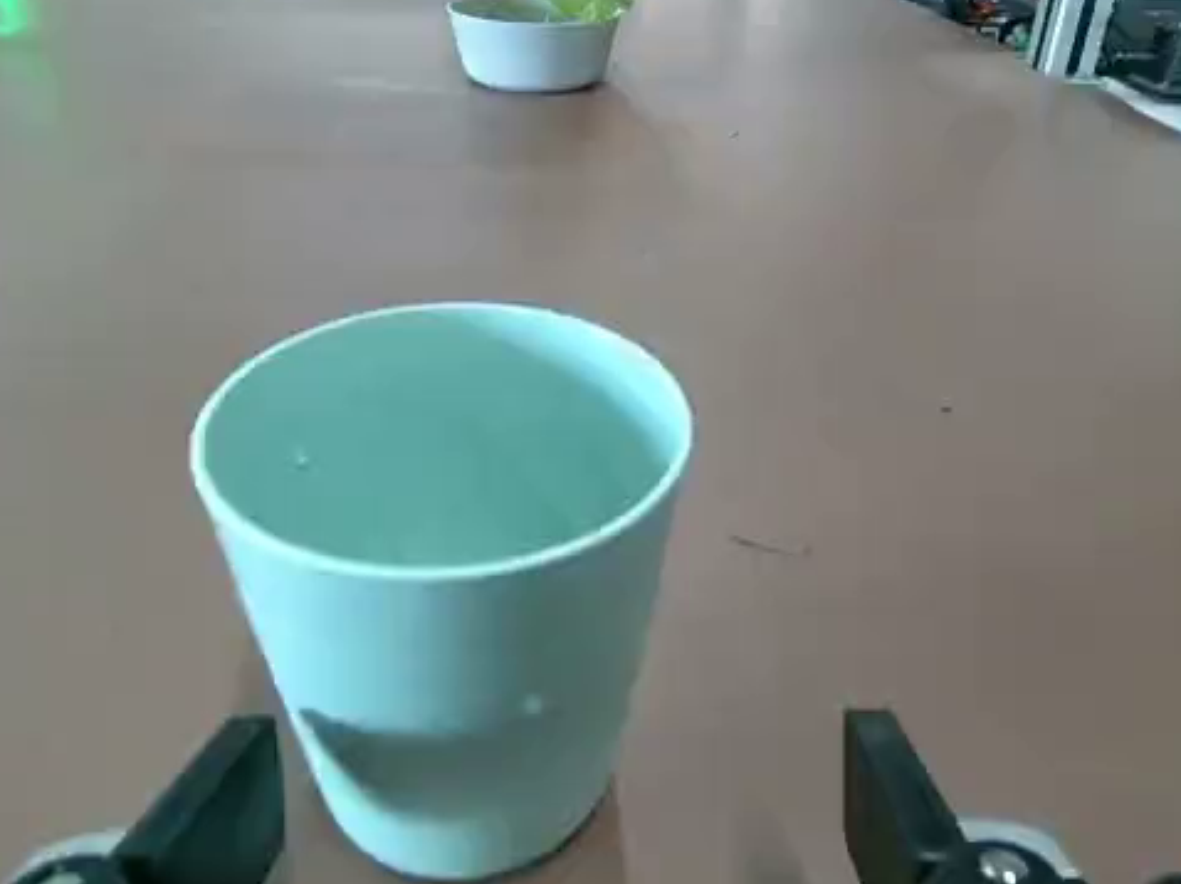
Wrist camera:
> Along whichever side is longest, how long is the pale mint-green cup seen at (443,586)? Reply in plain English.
Around 3.9 inches, longest side.
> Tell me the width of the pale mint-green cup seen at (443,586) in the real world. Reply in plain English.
My estimate is 2.6 inches.
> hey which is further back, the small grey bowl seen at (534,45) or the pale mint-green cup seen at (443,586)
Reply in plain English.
The small grey bowl is further away.
